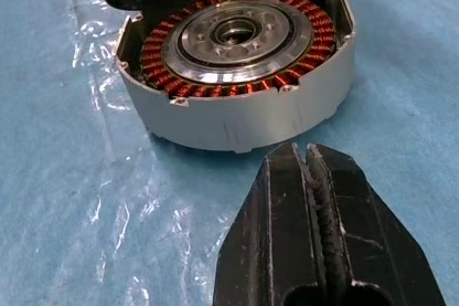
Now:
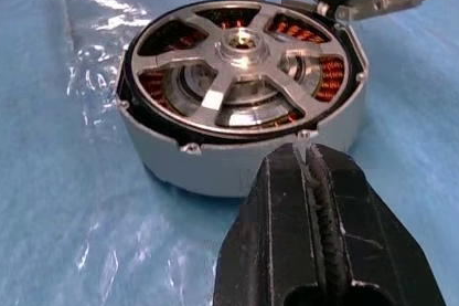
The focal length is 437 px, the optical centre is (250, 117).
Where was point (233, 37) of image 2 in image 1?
moved
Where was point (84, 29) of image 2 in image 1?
[86, 6]
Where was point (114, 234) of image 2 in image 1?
[123, 189]
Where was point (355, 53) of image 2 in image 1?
[345, 17]
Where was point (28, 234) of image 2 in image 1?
[43, 192]
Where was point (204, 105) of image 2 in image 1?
moved
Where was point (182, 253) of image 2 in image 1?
[188, 203]
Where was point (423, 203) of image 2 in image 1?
[413, 151]
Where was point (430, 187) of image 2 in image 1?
[420, 136]
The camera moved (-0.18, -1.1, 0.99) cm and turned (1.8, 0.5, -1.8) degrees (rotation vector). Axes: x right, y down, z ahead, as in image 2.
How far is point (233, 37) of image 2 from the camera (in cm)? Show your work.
Match in image 1: it moved, so can't triangulate
Depth ≈ 16.6 cm
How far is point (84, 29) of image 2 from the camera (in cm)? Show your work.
Match in image 1: (86, 6)
Lens distortion: small
Without the rotation = (86, 6) rotated by (-1.8, -0.5, 1.8) degrees = (86, 15)
Shift in y = 15 - 29 = -14 px
Pixels from centre = 15 - 117 = -102 px
Depth = (focal length * move down - pixels from centre * move ahead) / shift = (437 * (-1.1) - (-102) * 0.99) / (-14) = (-480.7 - (-100.98)) / (-14) = -379.72 / (-14) = 27.1 cm
